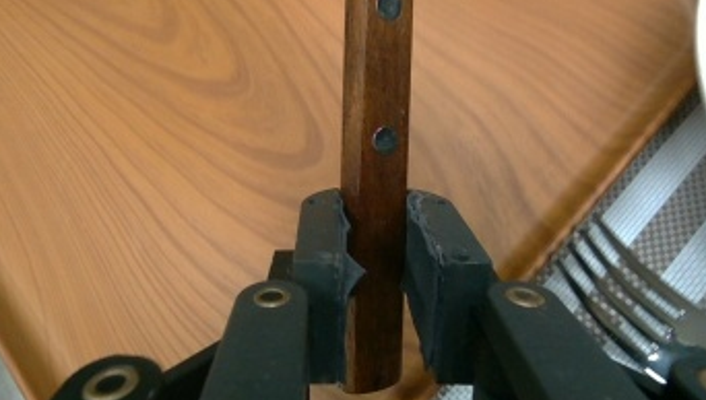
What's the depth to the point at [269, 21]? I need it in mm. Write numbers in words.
One hundred eighty-eight millimetres
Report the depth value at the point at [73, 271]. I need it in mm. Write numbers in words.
One hundred sixty-two millimetres
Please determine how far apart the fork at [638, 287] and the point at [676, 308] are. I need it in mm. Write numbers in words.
Ten millimetres
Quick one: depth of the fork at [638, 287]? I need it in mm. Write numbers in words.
One hundred thirty-five millimetres
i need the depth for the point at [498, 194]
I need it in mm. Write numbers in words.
One hundred forty-eight millimetres
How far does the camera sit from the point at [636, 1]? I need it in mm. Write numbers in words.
One hundred sixty-six millimetres
